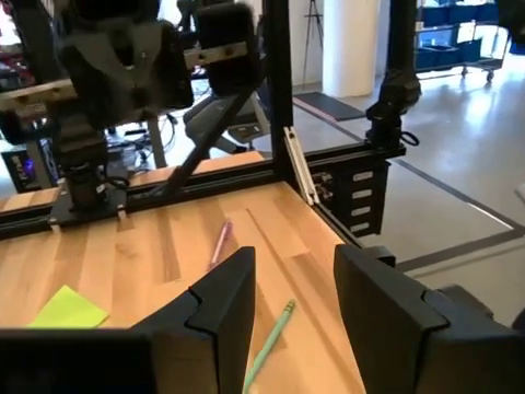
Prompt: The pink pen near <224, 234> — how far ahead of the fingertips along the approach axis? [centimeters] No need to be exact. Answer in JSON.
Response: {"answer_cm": 40}

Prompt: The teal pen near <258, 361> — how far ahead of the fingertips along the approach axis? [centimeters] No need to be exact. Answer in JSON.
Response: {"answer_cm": 17}

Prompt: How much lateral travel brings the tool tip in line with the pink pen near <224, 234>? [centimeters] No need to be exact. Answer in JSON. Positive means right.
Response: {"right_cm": -7}

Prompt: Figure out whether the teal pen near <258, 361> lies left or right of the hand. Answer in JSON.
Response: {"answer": "left"}

